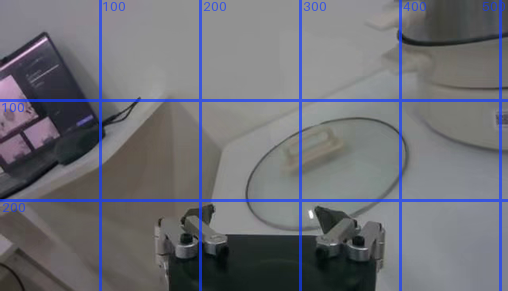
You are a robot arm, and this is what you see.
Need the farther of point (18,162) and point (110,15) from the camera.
Point (18,162).

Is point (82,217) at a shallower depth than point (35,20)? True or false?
False.

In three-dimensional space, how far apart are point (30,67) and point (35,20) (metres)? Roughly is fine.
0.11m.

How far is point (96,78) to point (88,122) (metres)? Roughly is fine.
0.12m.

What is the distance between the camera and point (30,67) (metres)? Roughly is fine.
0.64m.

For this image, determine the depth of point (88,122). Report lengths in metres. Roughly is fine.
0.67m.

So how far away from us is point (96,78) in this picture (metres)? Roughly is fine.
0.68m.

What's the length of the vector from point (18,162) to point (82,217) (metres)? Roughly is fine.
0.26m.

